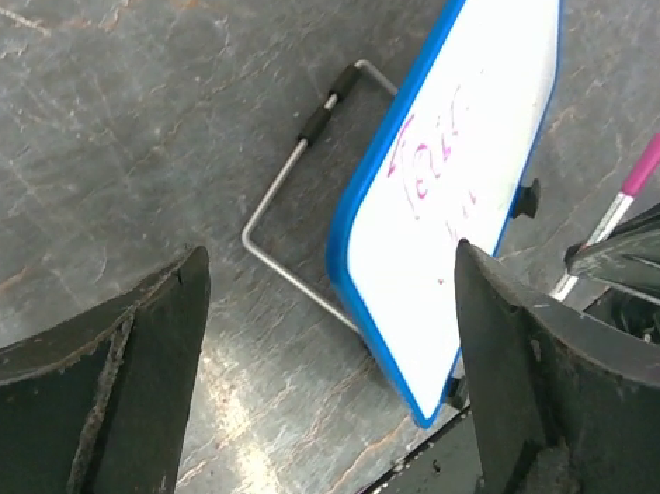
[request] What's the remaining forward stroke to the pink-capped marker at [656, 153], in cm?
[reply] 16.5 cm
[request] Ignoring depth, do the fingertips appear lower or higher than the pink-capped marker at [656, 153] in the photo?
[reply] Lower
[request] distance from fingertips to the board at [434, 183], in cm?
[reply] 9.1 cm
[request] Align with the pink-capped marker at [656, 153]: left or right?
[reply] Right
